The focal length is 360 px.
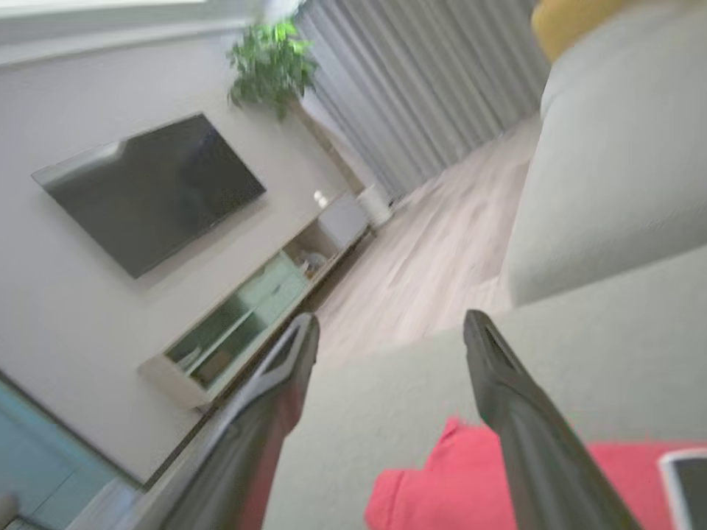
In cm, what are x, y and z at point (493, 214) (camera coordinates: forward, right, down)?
(170.2, 67.0, -24.1)

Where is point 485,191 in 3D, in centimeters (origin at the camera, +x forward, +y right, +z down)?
(213.3, 78.6, -44.0)

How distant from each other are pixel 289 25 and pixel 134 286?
7.717ft

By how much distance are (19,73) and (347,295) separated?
88.58 inches

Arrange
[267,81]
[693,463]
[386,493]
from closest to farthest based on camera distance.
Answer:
[693,463], [386,493], [267,81]

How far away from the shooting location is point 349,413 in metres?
0.402

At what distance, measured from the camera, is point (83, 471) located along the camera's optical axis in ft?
6.390

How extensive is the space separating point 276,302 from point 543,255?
197.0cm

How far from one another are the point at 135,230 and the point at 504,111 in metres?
2.953

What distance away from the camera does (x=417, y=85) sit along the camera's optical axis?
338.3cm

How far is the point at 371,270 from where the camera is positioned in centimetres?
242.3

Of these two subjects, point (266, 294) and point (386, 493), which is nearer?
point (386, 493)

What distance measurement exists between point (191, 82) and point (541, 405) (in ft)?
11.262

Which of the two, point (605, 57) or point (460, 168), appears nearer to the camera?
point (605, 57)

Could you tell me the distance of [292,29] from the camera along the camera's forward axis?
3098 millimetres

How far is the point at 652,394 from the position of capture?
0.593ft

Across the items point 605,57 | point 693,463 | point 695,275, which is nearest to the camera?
point 693,463

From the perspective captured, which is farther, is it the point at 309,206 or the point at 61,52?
the point at 309,206

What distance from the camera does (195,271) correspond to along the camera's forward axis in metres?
2.392

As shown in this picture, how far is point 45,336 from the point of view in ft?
5.918

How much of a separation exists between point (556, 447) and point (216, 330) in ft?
7.469

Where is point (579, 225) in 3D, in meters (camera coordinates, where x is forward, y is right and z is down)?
(0.451, 0.295, -0.052)

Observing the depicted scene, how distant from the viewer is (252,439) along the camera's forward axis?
68 mm
